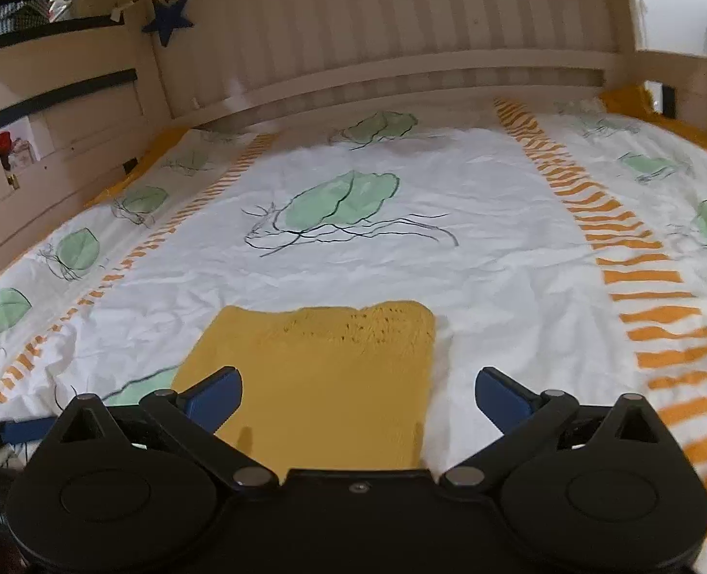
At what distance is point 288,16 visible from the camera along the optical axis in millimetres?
1072

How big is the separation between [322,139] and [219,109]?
582 millimetres

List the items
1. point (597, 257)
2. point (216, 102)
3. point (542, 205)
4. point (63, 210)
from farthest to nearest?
point (216, 102) > point (63, 210) > point (542, 205) > point (597, 257)

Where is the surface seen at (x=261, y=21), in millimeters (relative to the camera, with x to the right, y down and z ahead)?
(-364, -1038, 1095)

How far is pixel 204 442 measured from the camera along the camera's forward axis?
0.07 metres

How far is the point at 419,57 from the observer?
1.07 metres

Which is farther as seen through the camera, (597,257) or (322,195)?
(322,195)

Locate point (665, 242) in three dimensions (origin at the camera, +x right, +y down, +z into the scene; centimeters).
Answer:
(37.5, -5.4, 31.1)

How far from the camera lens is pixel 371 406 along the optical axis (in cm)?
21.7

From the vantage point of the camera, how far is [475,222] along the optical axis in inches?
17.87

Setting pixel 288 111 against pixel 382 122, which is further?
pixel 288 111

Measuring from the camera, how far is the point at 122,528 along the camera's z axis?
0.121 ft

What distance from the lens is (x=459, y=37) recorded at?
1.02 metres

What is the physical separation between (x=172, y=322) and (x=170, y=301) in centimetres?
5.9

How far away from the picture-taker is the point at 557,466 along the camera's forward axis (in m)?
0.05

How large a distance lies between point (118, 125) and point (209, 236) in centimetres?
96.3

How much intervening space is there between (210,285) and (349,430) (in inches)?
14.00

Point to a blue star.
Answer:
(167, 20)
